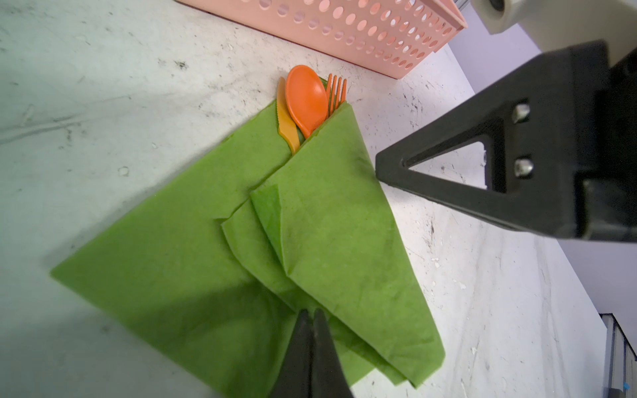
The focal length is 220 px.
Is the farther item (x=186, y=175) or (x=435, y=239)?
(x=435, y=239)

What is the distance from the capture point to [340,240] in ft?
0.427

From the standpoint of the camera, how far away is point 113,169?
0.097m

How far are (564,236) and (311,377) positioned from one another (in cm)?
9.9

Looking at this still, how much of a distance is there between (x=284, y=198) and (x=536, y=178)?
0.361ft

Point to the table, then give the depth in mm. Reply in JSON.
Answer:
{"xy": [103, 86], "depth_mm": 107}

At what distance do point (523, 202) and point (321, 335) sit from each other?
92 millimetres

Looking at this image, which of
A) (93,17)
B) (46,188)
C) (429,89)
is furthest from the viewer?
(429,89)

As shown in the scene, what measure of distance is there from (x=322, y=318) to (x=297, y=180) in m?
0.072

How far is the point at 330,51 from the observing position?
22.0cm

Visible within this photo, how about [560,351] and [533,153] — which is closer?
[533,153]

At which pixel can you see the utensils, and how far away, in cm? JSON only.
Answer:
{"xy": [307, 113], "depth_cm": 16.1}

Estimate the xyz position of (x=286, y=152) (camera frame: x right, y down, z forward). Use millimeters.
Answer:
(-17, -27, 147)

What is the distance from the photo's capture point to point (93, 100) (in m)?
0.103

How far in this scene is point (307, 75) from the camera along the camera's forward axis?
0.165 m

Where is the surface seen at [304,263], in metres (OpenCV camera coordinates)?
(-0.004, 0.033, 0.117)

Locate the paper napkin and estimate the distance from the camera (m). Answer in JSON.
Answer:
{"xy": [165, 262], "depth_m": 0.092}

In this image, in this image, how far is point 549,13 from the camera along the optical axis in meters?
0.108

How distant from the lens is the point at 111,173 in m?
0.096

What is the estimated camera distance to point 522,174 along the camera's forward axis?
0.092 meters
